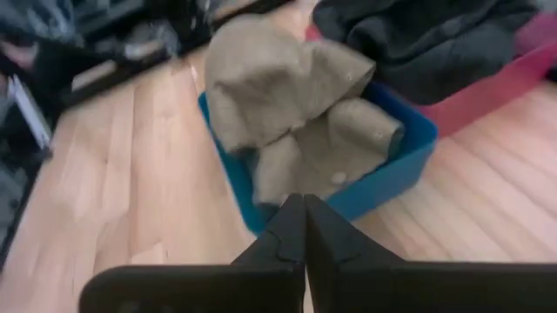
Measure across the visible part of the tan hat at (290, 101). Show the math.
True size: about 17.6 cm
Edges: (220, 143), (366, 57)
Size in pixels = sqrt((366 - 220)^2 + (143 - 57)^2) = 169 px
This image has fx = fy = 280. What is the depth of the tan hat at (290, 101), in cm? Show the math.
Depth = focal length * true size / size in pixels = 280 * 17.6 / 169 = 29.2 cm
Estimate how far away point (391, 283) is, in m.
0.041
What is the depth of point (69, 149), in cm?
55.0
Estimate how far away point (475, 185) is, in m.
0.268
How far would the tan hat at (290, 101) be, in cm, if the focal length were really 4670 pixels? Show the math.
Depth = focal length * true size / size in pixels = 4670 * 17.6 / 169 = 486.3 cm
